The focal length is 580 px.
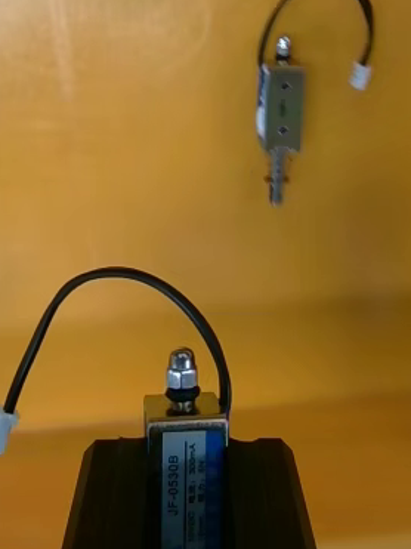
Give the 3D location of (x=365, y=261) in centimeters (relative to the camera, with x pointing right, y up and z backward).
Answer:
(6.6, 0.6, -24.3)

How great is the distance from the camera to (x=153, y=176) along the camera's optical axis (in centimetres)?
21.9

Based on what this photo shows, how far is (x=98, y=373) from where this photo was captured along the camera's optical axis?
0.261m

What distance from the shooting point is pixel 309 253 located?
24.0 centimetres

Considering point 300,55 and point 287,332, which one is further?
point 287,332

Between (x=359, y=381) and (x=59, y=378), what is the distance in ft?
0.438

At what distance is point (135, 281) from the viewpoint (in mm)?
241

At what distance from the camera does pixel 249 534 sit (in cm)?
8.7

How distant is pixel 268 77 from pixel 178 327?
0.114 meters

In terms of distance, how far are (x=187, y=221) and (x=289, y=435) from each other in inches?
4.17

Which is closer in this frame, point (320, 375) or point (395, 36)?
point (395, 36)

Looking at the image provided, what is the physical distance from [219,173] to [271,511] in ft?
0.488

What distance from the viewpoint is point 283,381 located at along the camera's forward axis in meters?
0.270

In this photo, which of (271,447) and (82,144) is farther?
(82,144)

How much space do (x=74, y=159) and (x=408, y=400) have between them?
7.19 inches

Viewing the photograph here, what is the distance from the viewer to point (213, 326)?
253mm

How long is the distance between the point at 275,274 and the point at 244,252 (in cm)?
1.7

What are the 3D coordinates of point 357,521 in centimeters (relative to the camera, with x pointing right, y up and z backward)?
(5.5, -8.9, -22.9)

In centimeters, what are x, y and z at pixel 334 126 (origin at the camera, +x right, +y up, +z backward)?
(4.9, 5.6, -21.5)

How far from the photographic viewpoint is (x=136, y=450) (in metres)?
0.103

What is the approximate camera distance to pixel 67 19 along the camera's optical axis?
0.622 ft

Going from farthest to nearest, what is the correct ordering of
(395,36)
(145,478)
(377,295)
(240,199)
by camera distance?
(377,295), (240,199), (395,36), (145,478)

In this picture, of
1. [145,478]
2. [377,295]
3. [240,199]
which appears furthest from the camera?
[377,295]
